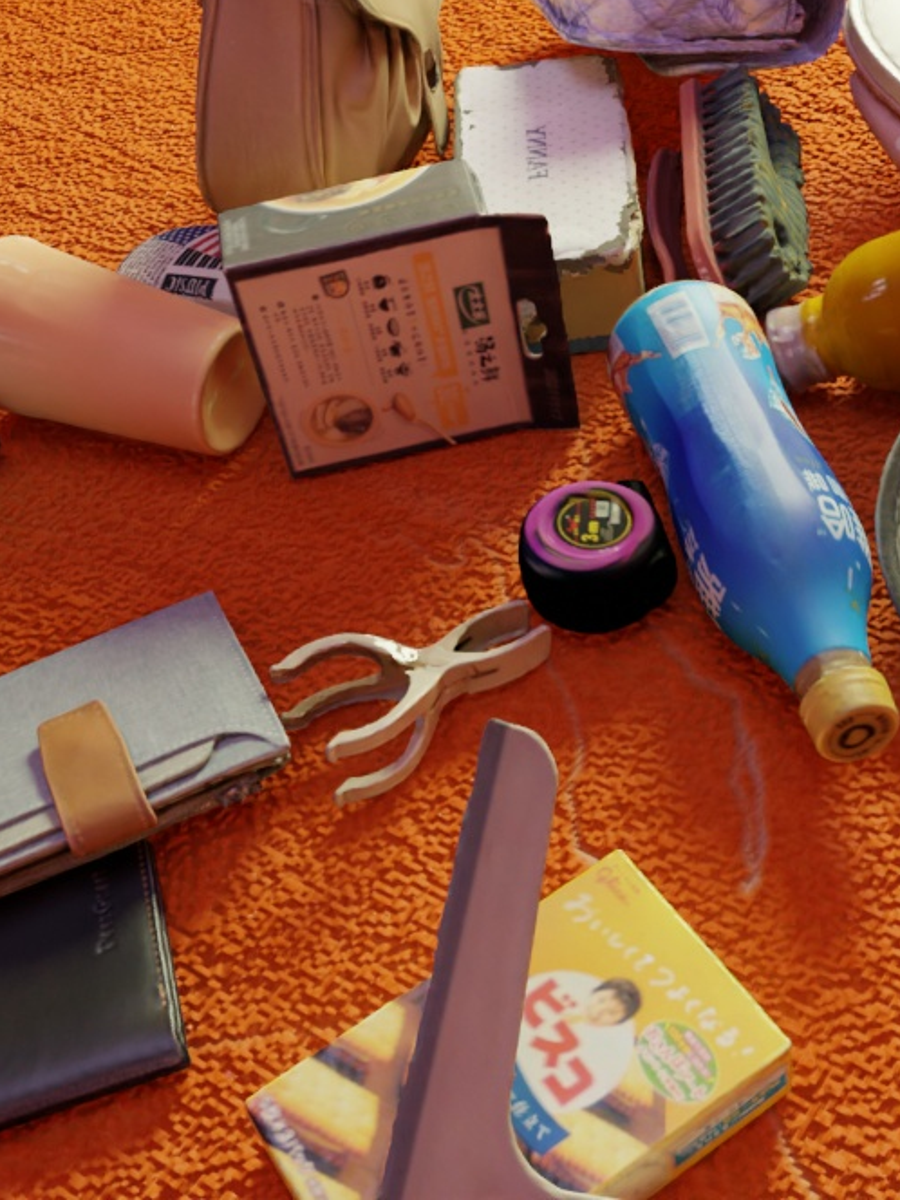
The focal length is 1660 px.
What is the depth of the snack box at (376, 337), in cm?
67.6
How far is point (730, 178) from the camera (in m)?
0.719
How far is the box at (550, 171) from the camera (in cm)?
77.8
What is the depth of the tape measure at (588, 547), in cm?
62.7
